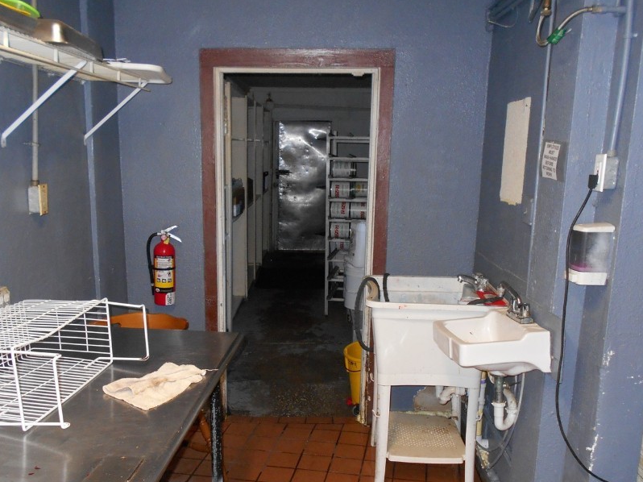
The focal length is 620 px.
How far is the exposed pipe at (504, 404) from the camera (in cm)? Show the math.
Edge pixels: (500, 380), (505, 431)
Actual span ≈ 18.9 cm
Span in pixels = √((505 − 500)² + (431 − 380)²) = 51 px
Distance from the camera = focal length × actual span ÷ span in pixels = 620 × 18.9 ÷ 51 = 229.8 cm
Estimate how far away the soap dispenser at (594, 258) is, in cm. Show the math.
Edge pixels: (592, 222), (592, 286)
Actual span ≈ 19.6 cm
Span in pixels = 286 − 222 = 64 px
Distance from the camera = focal length × actual span ÷ span in pixels = 620 × 19.6 ÷ 64 = 189.9 cm
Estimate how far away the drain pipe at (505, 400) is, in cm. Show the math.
Edge pixels: (500, 376), (505, 431)
Actual span ≈ 20.6 cm
Span in pixels = √((505 − 500)² + (431 − 376)²) = 55 px
Distance from the camera = focal length × actual span ÷ span in pixels = 620 × 20.6 ÷ 55 = 232.2 cm
